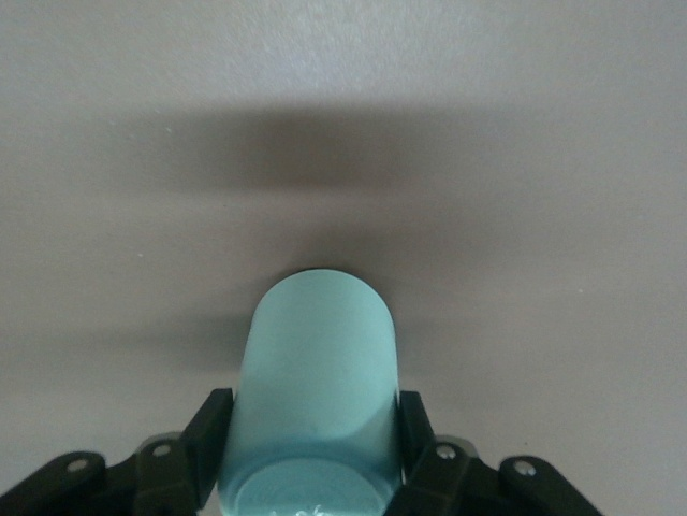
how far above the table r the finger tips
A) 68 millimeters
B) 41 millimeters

B

